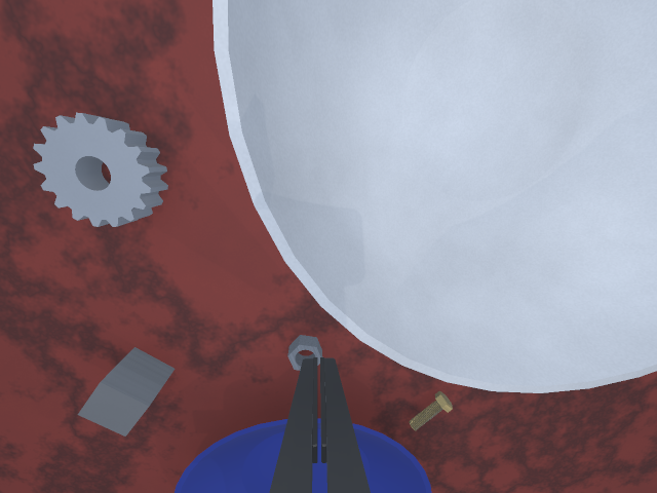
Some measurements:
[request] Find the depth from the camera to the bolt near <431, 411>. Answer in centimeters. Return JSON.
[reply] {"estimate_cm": 15.7}
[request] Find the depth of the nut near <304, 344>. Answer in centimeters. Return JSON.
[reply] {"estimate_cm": 13.7}
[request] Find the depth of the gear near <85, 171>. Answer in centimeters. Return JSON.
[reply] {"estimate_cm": 10.7}
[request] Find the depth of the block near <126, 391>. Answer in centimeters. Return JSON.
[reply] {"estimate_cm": 12.4}
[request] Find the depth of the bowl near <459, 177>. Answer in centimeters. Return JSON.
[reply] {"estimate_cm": 11.8}
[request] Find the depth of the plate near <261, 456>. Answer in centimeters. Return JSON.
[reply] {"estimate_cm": 16.5}
